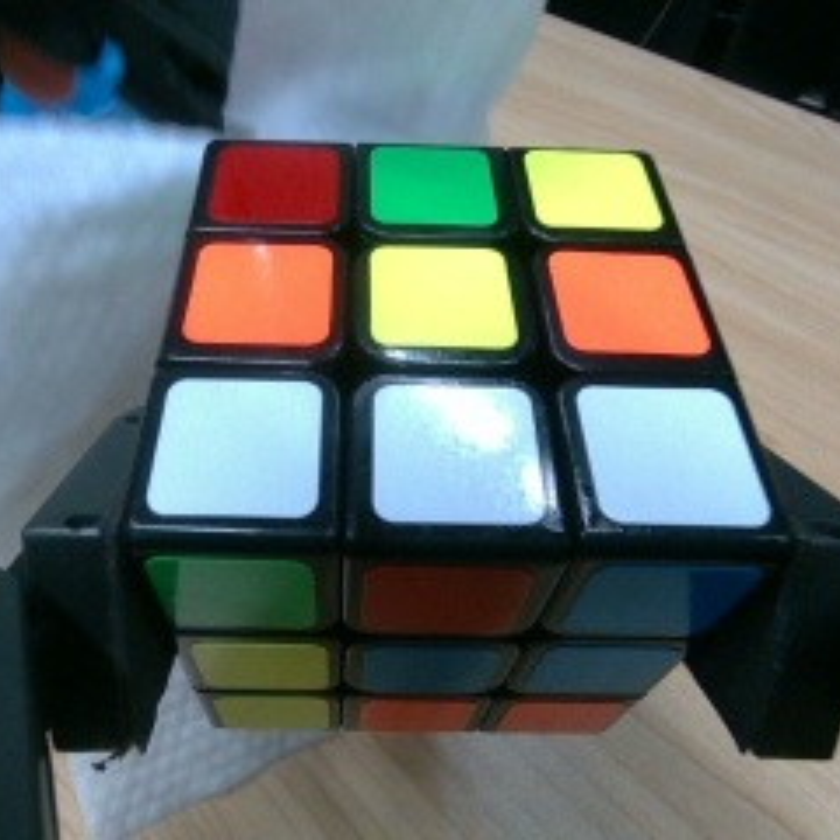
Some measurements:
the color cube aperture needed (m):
0.058
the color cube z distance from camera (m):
0.067
